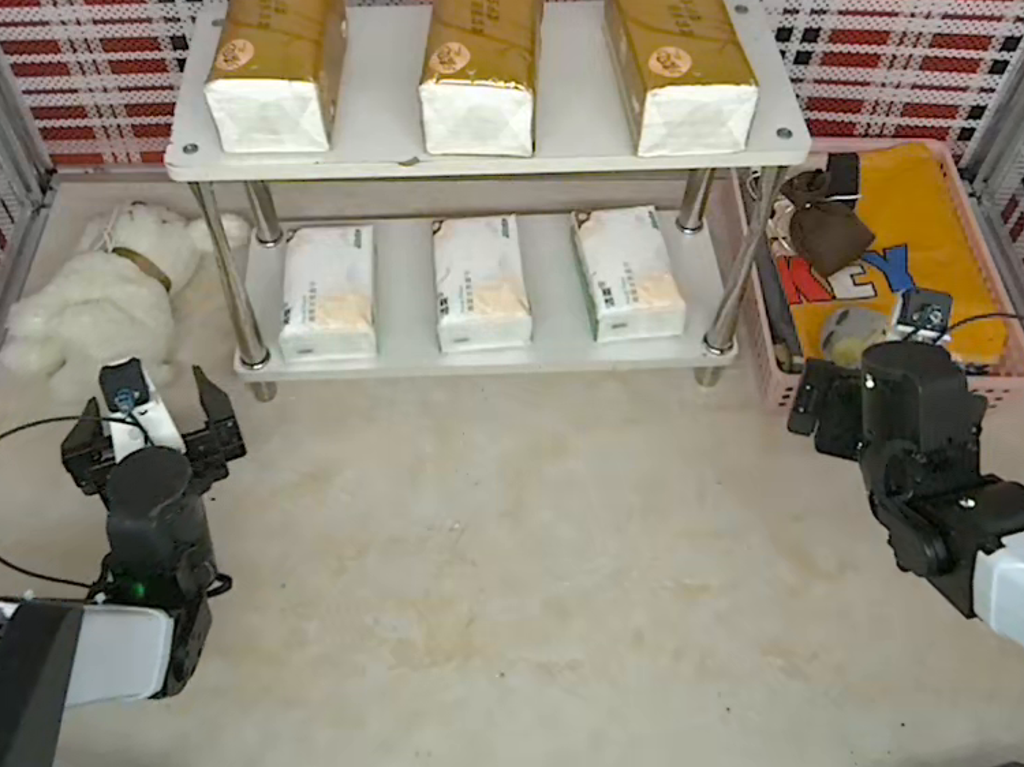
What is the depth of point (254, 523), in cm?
95.2
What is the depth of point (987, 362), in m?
0.999
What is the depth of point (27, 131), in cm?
123.1
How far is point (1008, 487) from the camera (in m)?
0.636
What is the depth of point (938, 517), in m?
0.614
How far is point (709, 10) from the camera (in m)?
0.772
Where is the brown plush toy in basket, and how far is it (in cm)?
(828, 234), 104.4 cm
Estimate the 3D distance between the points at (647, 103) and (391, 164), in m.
0.198
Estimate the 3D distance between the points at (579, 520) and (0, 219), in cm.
78.9
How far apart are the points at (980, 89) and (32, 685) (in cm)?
116.7
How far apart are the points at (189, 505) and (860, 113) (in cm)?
92.8
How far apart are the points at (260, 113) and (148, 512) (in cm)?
28.9
